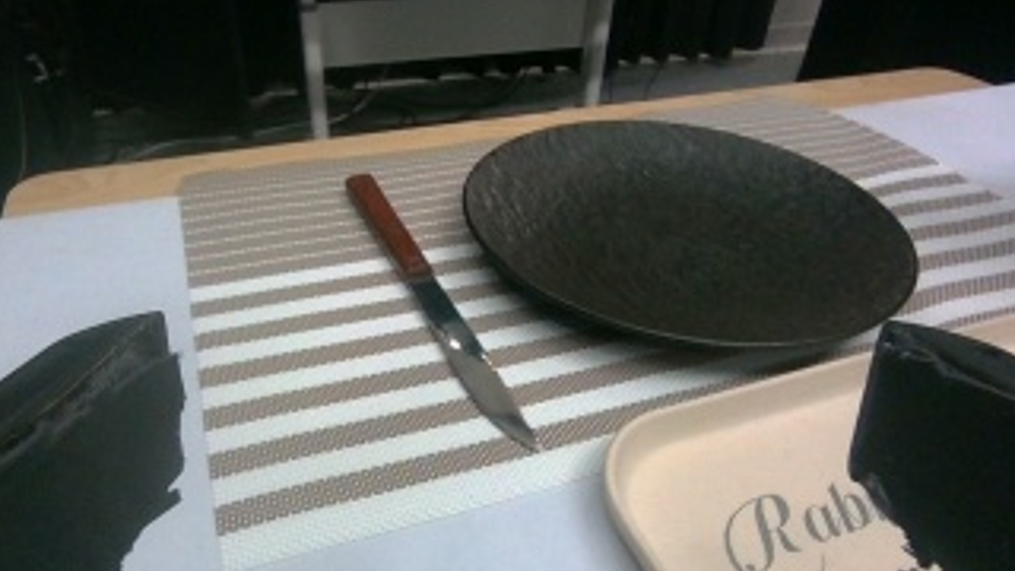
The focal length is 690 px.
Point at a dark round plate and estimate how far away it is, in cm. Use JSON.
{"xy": [686, 233], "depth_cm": 34.4}
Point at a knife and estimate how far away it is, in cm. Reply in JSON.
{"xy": [467, 356], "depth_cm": 27.6}
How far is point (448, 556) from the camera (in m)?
0.207
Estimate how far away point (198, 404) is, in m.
0.255
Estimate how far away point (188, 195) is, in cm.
38.3
